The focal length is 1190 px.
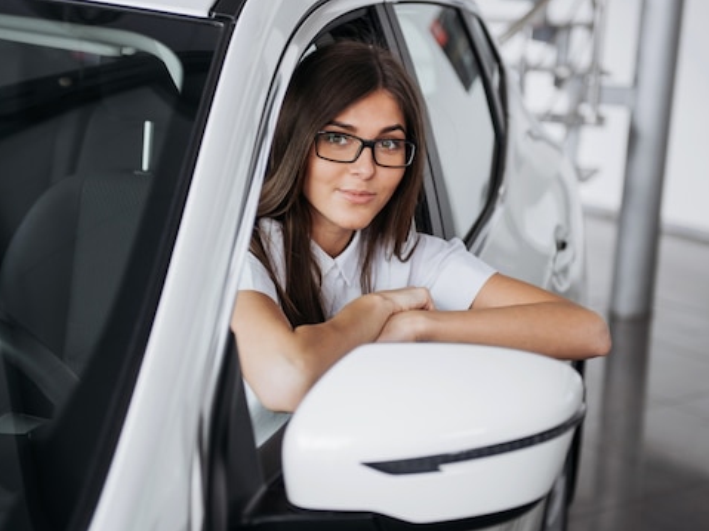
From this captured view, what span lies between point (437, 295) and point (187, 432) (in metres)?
0.89

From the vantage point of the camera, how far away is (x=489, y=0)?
8763mm

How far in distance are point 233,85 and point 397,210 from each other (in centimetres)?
65

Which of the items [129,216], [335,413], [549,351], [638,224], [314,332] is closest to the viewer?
[335,413]

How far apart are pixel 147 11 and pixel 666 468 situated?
2905 millimetres

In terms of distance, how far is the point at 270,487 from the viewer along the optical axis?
115 centimetres

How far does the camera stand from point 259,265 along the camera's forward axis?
64.6 inches

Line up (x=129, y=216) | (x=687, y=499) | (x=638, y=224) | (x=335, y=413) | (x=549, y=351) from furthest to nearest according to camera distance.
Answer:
(x=638, y=224) → (x=687, y=499) → (x=549, y=351) → (x=129, y=216) → (x=335, y=413)

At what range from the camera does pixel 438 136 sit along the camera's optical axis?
2.11 metres

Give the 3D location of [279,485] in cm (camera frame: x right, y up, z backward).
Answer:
(-7, -21, -115)

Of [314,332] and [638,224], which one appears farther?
[638,224]

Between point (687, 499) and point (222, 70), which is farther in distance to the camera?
point (687, 499)

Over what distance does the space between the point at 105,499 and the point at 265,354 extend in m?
0.43

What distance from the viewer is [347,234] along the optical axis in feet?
6.01

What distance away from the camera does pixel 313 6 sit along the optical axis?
1.39m

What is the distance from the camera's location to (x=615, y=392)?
4.47 m

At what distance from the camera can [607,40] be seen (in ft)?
25.6

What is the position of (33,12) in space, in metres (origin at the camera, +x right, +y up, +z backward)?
(-0.35, 0.28, -1.30)

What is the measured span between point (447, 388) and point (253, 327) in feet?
1.51

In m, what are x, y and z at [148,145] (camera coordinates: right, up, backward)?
(-0.22, 0.13, -1.26)

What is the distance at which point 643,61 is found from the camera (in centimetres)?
550

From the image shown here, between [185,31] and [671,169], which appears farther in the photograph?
[671,169]

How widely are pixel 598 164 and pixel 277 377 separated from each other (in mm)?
6845
